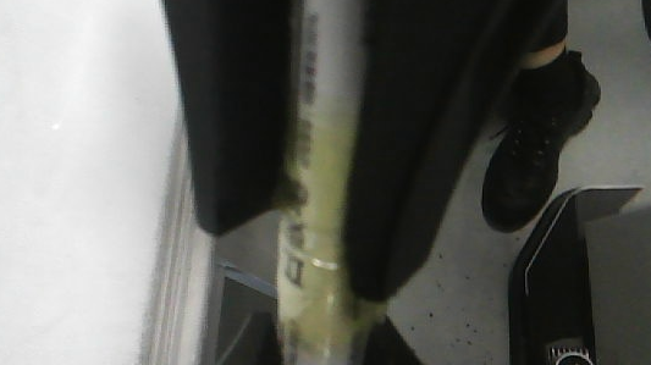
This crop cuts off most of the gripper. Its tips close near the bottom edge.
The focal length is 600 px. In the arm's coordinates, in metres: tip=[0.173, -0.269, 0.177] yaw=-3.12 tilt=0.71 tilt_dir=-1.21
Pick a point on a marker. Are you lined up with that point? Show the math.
Marker: at (316, 282)
Where the gripper would land if it went straight down: (316, 355)
Offset right in the image ≈ 0.009 m
Offset up in the image ≈ 0.009 m
Image right, in the arm's axes = (cos(yaw), sin(yaw)) = (cos(-3.12), sin(-3.12)) = (-1.000, -0.022)
Image up, in the arm's axes = (-sin(yaw), cos(yaw)) = (0.022, -1.000)
Move = offset right × image right + offset up × image up = 0.009 × (-1.000, -0.022) + 0.009 × (0.022, -1.000) = (-0.009, -0.009) m
Target = tip + move = (0.173, -0.269) + (-0.009, -0.009) = (0.164, -0.278) m
Distance to move = √((-0.009)² + (-0.009)²) = 0.013 m
Lined up (within 0.02 m)? 0.013 < 0.02, so yes
